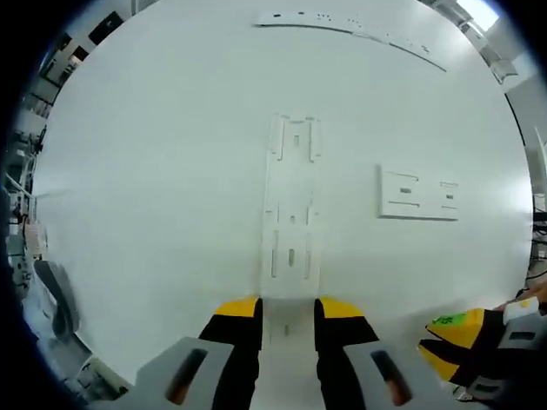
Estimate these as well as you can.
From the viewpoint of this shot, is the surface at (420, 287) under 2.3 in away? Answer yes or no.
no
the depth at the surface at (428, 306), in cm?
It's roughly 10.6 cm from the lens.
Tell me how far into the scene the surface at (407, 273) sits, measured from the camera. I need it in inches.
4.4 in, roughly.
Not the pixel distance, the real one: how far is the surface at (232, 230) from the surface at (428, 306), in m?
Looks like 0.191 m.
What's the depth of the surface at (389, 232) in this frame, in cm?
11.6 cm or so.
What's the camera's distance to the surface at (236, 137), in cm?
Roughly 13.0 cm from the viewpoint.
